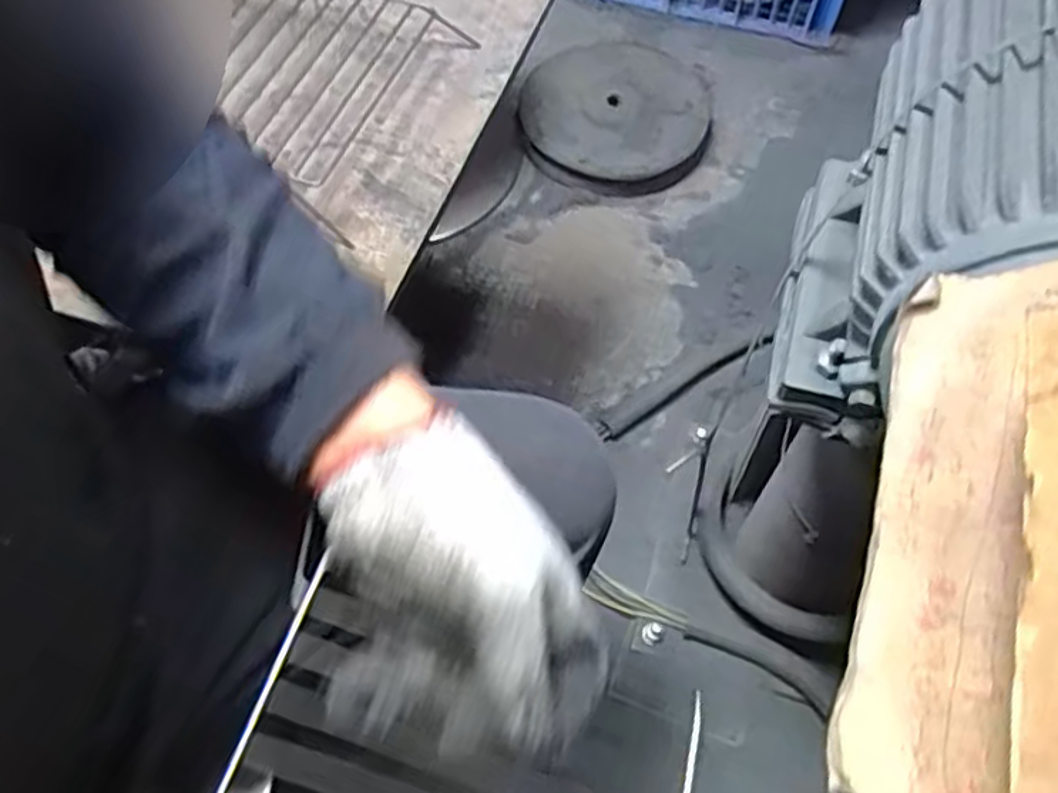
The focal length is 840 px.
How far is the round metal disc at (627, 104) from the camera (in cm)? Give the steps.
Edges: (518, 112), (711, 112)
Real size ~ 29.9 cm
Size in pixels = 711 - 518 = 193 px
Depth = focal length * real size / size in pixels = 840 * 29.9 / 193 = 130.1 cm
